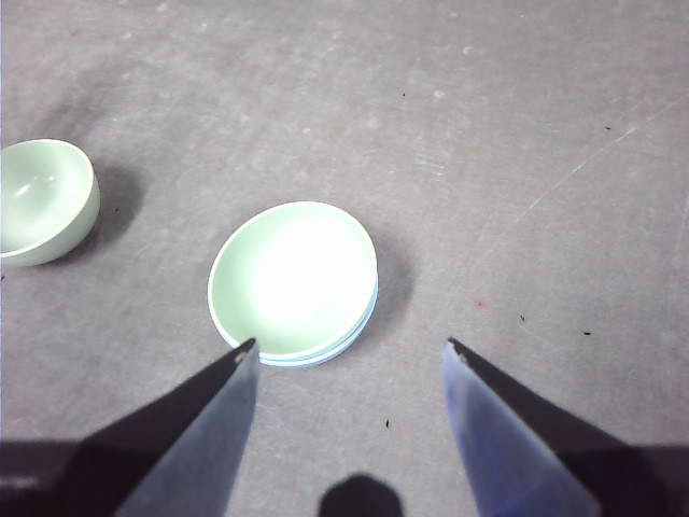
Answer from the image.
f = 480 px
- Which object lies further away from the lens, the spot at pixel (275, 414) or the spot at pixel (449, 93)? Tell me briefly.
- The spot at pixel (449, 93) is further.
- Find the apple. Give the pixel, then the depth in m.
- I don't see any apple in this image.
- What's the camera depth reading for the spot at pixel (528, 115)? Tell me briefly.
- That's 0.533 m.
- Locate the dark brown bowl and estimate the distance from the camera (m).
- I can't see the dark brown bowl here.
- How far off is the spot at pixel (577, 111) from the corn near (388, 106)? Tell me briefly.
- I can't find the corn in this picture.
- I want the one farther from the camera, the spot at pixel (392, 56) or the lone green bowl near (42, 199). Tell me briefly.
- The spot at pixel (392, 56), I'd say.
